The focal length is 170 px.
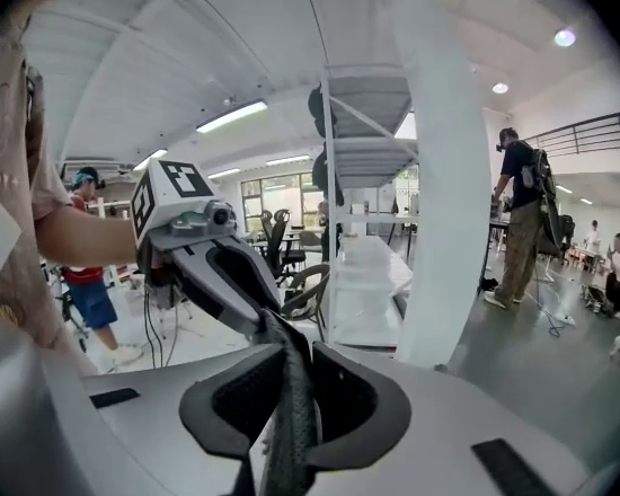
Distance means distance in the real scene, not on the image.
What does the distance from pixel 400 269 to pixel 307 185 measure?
4345 mm

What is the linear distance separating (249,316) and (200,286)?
0.151ft

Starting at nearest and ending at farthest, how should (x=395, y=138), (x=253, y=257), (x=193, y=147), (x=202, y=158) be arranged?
1. (x=253, y=257)
2. (x=395, y=138)
3. (x=193, y=147)
4. (x=202, y=158)

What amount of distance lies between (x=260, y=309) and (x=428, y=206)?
79.5 cm

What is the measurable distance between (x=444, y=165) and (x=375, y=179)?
54.63 inches

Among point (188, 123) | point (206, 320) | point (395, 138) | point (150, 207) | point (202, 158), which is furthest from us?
point (202, 158)

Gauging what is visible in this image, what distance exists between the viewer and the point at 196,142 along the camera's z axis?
10.024 ft

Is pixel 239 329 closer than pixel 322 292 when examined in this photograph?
Yes

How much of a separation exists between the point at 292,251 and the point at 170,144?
3318mm

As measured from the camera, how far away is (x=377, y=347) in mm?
1075

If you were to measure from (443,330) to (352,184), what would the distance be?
6.166ft

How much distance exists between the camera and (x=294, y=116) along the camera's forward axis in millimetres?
2777

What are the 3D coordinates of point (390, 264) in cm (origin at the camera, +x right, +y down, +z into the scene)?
(68.3, 13.1, 137.5)

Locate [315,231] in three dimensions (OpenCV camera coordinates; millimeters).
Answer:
(91, -286, 2963)

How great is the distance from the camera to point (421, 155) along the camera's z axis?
0.67 metres

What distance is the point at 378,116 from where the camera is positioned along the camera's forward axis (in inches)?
46.72

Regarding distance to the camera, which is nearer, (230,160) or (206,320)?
(206,320)

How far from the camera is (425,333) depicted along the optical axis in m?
0.69

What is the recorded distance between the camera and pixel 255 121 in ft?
9.01

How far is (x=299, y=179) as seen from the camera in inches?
195.74

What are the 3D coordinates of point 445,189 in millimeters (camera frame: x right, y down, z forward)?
(527, -231, 559)

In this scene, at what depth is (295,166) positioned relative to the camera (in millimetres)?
4847

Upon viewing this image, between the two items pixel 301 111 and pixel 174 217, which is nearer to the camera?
pixel 174 217
